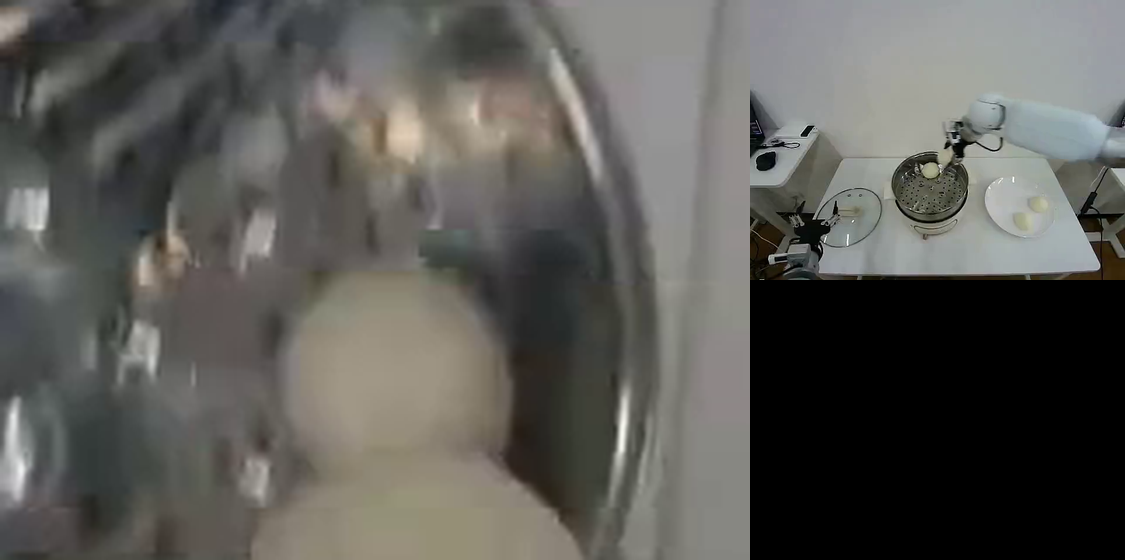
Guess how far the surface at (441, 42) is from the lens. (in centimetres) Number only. 37.1
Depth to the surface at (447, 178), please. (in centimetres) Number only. 38.7
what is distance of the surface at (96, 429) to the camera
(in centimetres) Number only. 33.3
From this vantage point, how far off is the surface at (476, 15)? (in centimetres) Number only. 35.5
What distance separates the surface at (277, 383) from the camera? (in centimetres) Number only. 35.5
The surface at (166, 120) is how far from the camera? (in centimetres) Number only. 36.3
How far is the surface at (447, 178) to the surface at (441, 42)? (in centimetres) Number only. 4.5
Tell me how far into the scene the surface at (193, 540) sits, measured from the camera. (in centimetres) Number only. 33.8
